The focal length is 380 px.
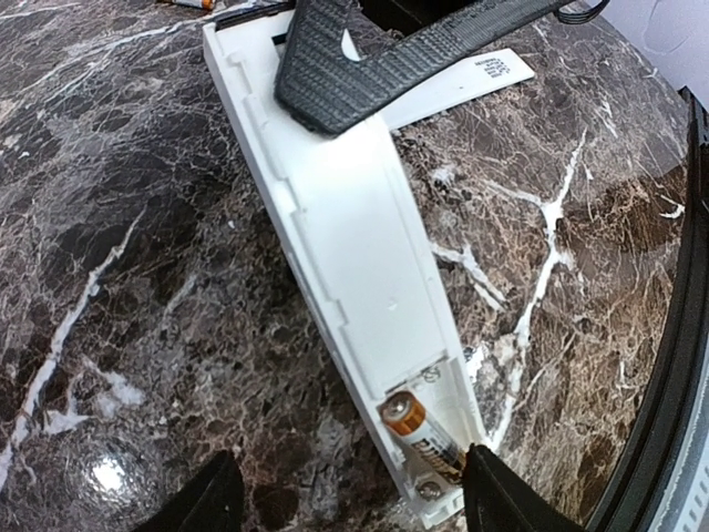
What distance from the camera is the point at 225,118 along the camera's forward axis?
15.8 cm

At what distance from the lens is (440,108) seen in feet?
0.611

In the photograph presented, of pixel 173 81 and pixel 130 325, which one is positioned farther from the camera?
pixel 173 81

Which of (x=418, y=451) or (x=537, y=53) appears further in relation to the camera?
(x=537, y=53)

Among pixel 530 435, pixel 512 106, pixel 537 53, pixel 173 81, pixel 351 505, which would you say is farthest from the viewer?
pixel 537 53

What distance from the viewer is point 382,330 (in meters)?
0.083

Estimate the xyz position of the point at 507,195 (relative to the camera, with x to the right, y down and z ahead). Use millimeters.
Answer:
(82, -36, 178)

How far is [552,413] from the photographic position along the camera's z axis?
5.67 inches

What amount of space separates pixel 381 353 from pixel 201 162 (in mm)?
113

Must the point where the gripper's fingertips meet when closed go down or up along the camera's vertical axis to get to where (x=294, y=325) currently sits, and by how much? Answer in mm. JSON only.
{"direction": "up", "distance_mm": 33}

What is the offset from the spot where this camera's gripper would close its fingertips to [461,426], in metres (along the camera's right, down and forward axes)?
(0.031, -0.008, 0.008)

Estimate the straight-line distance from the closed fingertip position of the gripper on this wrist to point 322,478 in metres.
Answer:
0.033

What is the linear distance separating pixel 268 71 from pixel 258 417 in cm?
10.5

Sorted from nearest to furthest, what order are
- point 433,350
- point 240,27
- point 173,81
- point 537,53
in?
point 240,27 < point 433,350 < point 173,81 < point 537,53

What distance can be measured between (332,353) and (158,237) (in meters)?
0.088

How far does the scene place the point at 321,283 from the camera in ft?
0.255

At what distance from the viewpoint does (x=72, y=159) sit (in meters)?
0.135

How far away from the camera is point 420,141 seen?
17.7cm

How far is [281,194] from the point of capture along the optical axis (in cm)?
7.3

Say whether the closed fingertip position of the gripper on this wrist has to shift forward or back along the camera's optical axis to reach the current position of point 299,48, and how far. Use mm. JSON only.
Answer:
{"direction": "back", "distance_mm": 30}

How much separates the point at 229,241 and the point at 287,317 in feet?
0.120

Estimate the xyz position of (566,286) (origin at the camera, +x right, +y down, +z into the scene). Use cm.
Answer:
(11.1, 1.0, 16.8)

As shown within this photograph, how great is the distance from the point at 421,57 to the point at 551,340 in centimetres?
14.2

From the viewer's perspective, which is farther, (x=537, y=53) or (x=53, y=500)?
(x=537, y=53)

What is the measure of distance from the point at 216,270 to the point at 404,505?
0.365 ft

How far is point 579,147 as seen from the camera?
21.2 cm

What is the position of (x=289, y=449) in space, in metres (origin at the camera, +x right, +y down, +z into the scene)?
(-0.019, 0.062, 0.119)
